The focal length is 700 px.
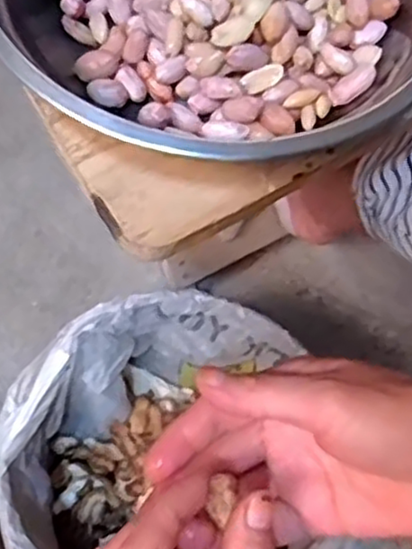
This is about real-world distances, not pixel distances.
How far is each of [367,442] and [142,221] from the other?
0.408 feet

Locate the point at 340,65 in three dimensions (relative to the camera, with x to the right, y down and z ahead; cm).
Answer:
(5.6, -8.7, 28.3)

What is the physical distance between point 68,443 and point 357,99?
458 millimetres

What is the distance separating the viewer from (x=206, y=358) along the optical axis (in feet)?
1.970

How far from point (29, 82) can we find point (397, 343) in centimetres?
69.5

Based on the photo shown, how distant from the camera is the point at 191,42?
28.7cm

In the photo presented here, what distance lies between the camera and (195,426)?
0.324 m

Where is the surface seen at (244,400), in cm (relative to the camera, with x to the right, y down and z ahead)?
(1.6, 5.1, 29.7)

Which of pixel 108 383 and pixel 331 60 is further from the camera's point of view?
pixel 108 383

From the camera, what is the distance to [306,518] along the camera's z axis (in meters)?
0.317

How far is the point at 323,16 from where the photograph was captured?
0.298 meters

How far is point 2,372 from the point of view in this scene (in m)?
0.800

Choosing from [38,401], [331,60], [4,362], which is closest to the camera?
[331,60]

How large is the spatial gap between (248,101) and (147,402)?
413 mm

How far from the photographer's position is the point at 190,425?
0.323 m

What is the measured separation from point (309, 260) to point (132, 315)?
0.351 m

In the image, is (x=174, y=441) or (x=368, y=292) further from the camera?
(x=368, y=292)

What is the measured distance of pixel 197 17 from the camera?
285 millimetres

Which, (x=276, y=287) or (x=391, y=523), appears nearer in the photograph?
(x=391, y=523)

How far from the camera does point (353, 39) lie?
298 mm

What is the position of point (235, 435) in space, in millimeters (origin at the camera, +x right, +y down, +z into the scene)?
(13, 72, 328)

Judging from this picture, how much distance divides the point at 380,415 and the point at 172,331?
33.5 cm

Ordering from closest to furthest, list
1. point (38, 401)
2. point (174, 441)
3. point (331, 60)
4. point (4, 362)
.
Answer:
1. point (331, 60)
2. point (174, 441)
3. point (38, 401)
4. point (4, 362)
